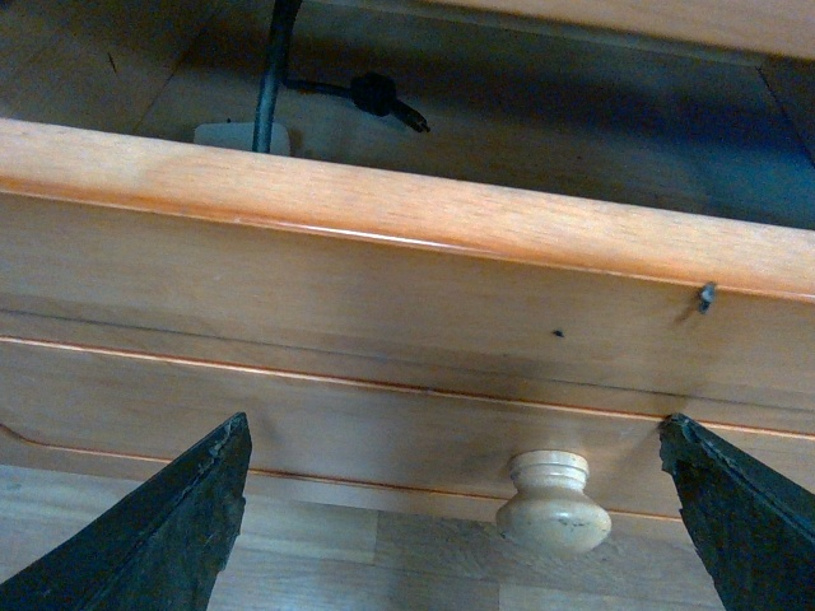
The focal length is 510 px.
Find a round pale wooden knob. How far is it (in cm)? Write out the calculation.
Pixel: (554, 500)
Edge pixels: (552, 553), (557, 451)
Apparent size = √((557 - 552)² + (553 - 451)²) = 102 px
Actual size ≈ 2.0 cm
Depth = focal length × actual size / apparent size = 510 × 2.0 / 102 = 10.0 cm
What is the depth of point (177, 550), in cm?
7.4
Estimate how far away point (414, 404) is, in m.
0.098
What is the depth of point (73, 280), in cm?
7.9
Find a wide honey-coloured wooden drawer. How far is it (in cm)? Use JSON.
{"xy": [383, 255], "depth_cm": 6.6}
